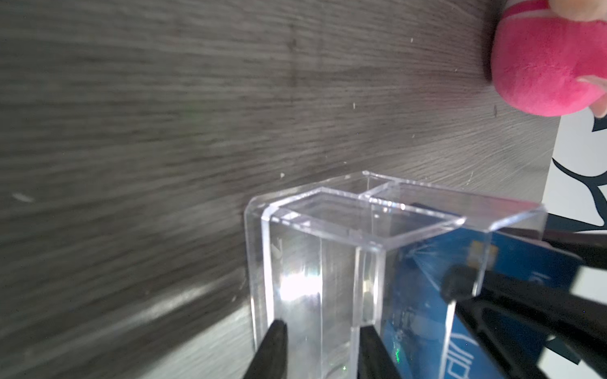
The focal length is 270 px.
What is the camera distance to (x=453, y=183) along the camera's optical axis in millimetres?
206

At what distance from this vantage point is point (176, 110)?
0.077 m

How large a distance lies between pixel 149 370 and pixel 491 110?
0.274m

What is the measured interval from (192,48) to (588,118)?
0.625 meters

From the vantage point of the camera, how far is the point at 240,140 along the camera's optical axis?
3.58 inches

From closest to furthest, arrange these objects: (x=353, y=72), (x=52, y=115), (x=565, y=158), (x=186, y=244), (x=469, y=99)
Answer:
(x=52, y=115)
(x=186, y=244)
(x=353, y=72)
(x=469, y=99)
(x=565, y=158)

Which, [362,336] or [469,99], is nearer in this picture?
[362,336]

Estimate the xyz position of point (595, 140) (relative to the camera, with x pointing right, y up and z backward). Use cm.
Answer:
(49.0, 7.6, -43.1)

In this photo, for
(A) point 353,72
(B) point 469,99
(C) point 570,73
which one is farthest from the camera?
(B) point 469,99

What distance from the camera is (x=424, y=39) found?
14.2cm

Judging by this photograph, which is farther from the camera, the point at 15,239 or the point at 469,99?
the point at 469,99

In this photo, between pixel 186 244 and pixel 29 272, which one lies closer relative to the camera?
pixel 29 272

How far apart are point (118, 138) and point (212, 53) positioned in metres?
0.033

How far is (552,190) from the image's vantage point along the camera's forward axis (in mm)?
485

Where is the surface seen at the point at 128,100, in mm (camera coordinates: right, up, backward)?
(-44, 21, -70)

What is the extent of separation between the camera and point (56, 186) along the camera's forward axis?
2.59 inches

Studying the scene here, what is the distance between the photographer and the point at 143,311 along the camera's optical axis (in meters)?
0.084

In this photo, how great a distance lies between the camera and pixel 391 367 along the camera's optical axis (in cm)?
7.1

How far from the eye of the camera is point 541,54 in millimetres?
155

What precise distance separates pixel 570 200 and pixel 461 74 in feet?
1.591

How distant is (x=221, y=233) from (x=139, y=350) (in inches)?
1.57

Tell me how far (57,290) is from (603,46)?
0.261m

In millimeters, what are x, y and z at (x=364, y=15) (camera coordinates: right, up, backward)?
(26, 69, -112)
